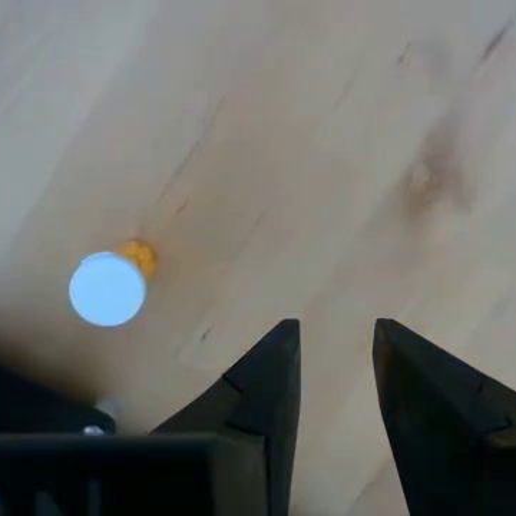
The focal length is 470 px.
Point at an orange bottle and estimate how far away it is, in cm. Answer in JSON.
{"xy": [111, 287], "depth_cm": 17.2}
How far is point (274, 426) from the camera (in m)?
0.08
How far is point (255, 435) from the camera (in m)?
0.06
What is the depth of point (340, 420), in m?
0.27
